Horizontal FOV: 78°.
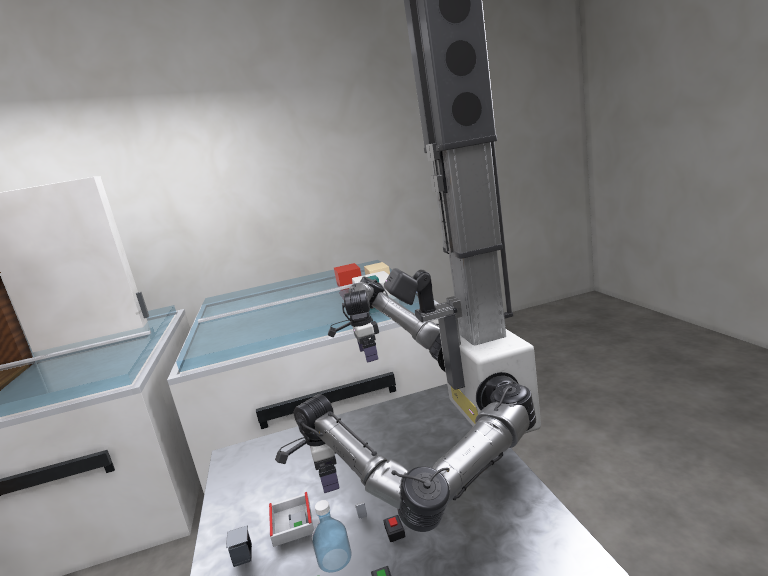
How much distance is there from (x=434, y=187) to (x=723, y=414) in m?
2.565

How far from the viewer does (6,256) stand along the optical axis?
112.42 inches

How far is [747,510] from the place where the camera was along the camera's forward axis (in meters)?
2.101

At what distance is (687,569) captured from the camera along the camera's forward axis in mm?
1884

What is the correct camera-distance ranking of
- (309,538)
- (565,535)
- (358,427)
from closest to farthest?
(565,535) < (309,538) < (358,427)

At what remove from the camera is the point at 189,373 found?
2.368m

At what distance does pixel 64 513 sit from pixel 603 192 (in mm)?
4849

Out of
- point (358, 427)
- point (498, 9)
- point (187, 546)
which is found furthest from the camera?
point (498, 9)

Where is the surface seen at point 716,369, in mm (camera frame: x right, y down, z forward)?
(2277, 558, 3228)

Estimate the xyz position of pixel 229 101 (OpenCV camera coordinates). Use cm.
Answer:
(-125.3, -151.3, 382.4)

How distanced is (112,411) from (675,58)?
14.442ft

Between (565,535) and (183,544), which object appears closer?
(565,535)

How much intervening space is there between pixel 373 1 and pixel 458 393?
3.657 metres

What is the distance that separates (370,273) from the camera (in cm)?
319.8

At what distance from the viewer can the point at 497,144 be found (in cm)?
447.1

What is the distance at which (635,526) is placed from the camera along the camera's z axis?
2.120 meters

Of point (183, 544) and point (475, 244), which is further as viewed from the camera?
point (183, 544)

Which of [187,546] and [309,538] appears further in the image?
[187,546]

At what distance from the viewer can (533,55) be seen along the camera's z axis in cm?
436.6

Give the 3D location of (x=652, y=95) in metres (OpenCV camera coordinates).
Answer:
(2.176, -1.560, 3.821)

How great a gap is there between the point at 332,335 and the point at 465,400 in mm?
464

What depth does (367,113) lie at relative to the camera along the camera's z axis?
4.113 meters

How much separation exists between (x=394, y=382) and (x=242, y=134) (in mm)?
2526
